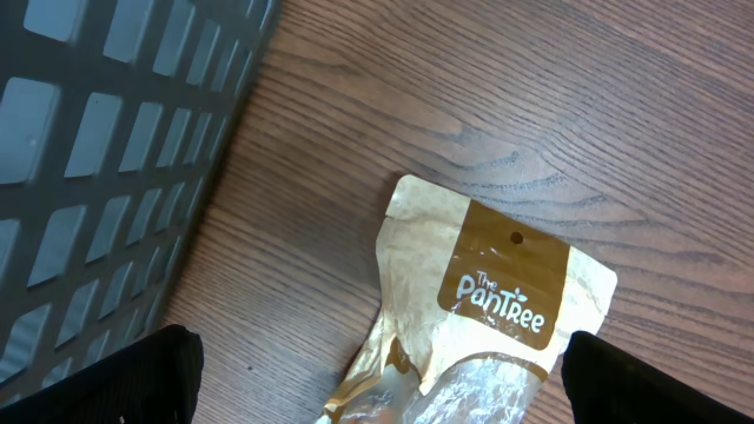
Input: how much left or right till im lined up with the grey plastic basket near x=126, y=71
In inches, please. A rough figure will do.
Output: 3 inches to the left
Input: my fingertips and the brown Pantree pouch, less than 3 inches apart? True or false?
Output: false
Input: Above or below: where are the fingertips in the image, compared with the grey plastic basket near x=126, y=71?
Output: below
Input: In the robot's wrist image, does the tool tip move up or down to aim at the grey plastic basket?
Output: up
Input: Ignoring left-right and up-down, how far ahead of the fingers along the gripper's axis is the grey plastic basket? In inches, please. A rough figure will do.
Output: 2 inches
